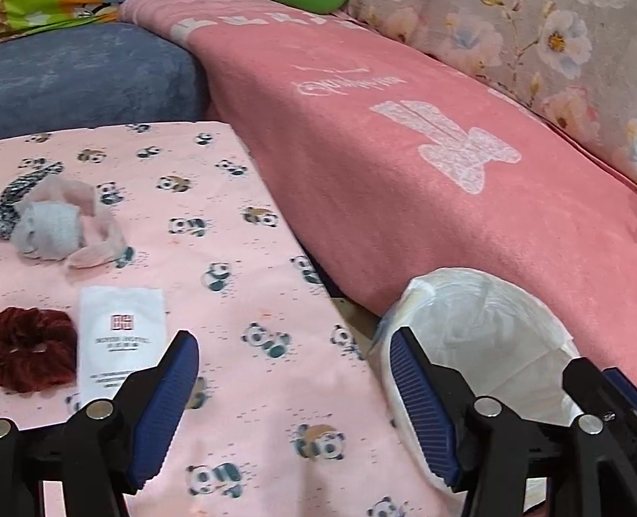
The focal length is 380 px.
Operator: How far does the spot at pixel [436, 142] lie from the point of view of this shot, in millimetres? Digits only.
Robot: 522
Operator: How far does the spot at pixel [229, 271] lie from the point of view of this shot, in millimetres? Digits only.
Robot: 320
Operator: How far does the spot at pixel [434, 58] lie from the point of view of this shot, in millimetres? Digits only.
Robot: 999
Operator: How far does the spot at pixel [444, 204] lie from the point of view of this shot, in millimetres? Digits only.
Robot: 444
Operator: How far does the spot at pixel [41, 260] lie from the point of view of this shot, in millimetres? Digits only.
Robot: 261
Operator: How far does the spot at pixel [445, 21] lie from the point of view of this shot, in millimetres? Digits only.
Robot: 898
